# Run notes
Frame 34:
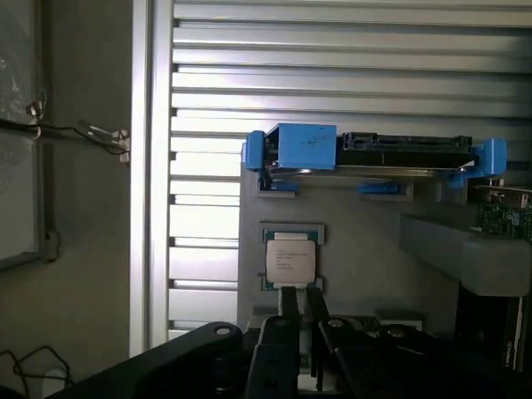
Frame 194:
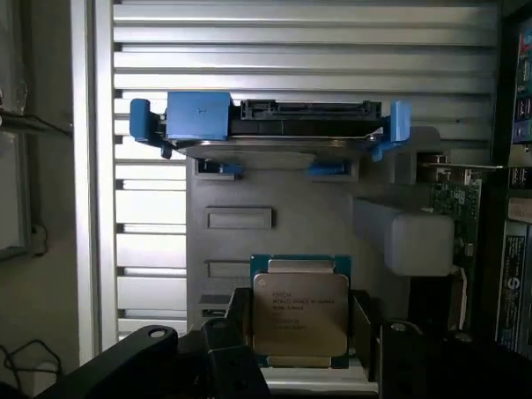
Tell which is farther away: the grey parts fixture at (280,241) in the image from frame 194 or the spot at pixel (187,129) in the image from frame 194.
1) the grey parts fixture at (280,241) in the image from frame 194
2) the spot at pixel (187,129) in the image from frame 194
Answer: 1) the grey parts fixture at (280,241) in the image from frame 194
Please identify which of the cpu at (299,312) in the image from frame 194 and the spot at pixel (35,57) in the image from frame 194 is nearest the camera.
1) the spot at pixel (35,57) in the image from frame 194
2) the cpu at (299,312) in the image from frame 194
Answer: 2) the cpu at (299,312) in the image from frame 194
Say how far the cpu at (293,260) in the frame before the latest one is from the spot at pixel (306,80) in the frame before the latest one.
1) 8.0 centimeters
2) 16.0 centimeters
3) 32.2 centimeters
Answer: 2) 16.0 centimeters
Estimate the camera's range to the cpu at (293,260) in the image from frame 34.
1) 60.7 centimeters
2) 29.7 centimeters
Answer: 2) 29.7 centimeters
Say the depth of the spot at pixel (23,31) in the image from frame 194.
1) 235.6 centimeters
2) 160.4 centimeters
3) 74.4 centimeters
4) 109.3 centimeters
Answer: 4) 109.3 centimeters
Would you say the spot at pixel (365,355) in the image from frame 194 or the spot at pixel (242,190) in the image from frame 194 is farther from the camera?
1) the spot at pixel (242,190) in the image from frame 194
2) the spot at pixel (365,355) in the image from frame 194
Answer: 1) the spot at pixel (242,190) in the image from frame 194
